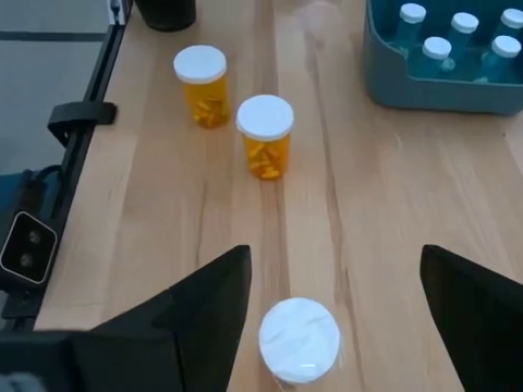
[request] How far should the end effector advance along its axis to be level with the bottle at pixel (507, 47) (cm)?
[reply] 28.0 centimetres
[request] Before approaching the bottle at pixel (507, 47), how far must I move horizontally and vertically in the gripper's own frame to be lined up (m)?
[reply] 0.193 metres right, 0.074 metres up
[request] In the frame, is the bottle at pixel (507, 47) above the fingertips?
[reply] yes
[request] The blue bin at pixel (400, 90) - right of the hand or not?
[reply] yes
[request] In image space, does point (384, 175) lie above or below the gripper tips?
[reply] above
